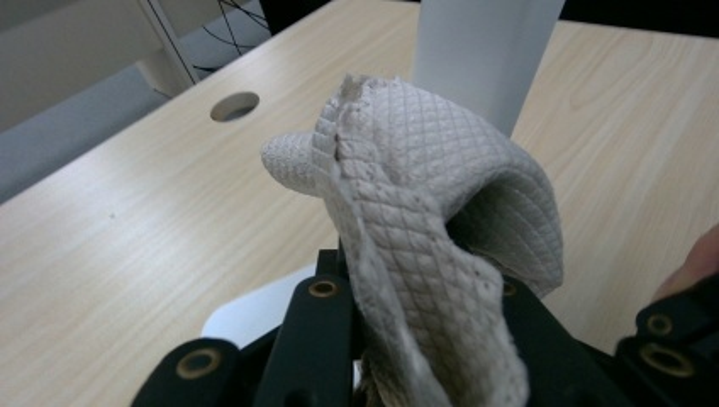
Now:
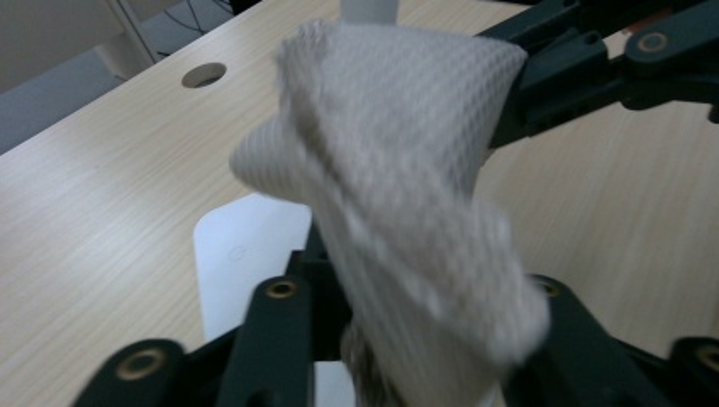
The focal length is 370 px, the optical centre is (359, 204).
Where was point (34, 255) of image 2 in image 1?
[34, 327]
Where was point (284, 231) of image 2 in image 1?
hidden
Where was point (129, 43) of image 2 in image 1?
[167, 59]
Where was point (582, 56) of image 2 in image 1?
moved
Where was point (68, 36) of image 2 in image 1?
[111, 53]
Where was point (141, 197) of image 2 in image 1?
[158, 258]
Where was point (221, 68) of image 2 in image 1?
[254, 98]
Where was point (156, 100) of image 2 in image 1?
[183, 135]
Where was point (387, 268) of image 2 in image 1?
moved
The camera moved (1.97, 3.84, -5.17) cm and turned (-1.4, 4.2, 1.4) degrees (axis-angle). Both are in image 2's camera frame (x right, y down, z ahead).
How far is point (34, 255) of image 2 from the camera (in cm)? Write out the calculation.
Match in image 1: (34, 327)
Lens distortion: small
Corrected for the turn = (34, 327) rotated by (1.4, -4.2, -1.4) degrees = (-11, 334)
Shift in y = 334 - 255 = 79 px
Pixels from centre = 334 - 204 = 130 px
Depth = (focal length · move down - pixels from centre · move ahead) / shift = (370 · 3.84 - 130 · (-5.17)) / 79 = (1420.8 - (-672.1)) / 79 = 2092.9 / 79 = 26.5 cm
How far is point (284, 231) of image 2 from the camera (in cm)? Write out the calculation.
Match in image 1: hidden, so can't triangulate
Depth ≈ 22.2 cm
